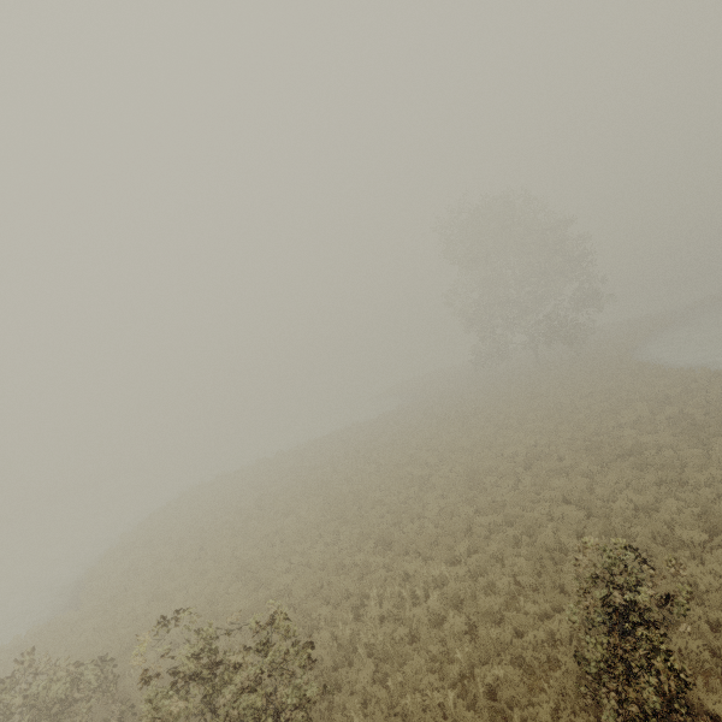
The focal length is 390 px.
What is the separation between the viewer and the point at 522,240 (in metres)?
34.6

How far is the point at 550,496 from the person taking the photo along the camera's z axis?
14.9 metres

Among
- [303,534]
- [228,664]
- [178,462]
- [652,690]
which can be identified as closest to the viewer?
[652,690]

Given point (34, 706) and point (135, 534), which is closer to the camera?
point (34, 706)

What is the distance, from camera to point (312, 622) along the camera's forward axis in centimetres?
1180

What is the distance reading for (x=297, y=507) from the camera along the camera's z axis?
2131 cm

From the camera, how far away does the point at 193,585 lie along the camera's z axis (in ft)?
52.8

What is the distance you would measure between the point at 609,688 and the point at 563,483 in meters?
9.94

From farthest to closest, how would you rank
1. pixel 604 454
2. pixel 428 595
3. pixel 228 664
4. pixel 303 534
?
pixel 303 534
pixel 604 454
pixel 428 595
pixel 228 664

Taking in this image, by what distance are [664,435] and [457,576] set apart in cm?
1094

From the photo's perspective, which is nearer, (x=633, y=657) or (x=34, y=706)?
(x=633, y=657)

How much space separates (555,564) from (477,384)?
28.2 m

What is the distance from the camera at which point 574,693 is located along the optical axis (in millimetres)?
7592

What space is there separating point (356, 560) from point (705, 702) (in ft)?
31.6

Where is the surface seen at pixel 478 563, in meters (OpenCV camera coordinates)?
(3.67, 6.32, 12.06)

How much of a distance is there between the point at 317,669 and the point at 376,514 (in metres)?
7.96

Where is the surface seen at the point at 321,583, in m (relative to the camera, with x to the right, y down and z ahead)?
(-1.40, 8.04, 14.09)

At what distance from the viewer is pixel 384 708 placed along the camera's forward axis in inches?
323

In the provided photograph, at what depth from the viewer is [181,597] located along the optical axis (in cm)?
1585

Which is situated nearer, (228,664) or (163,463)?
(228,664)
